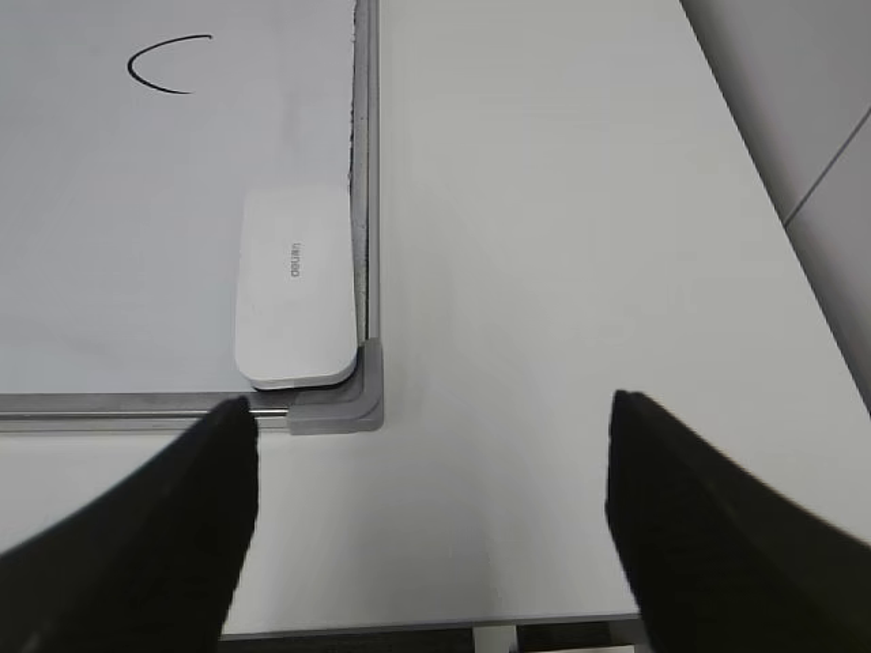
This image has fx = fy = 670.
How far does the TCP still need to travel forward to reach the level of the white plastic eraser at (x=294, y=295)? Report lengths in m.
~0.228 meters.
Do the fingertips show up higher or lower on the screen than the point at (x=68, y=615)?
Higher.
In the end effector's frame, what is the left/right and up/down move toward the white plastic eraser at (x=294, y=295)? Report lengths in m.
0.069 meters left, 0.071 meters down.
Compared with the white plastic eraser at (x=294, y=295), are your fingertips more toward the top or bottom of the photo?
Bottom.
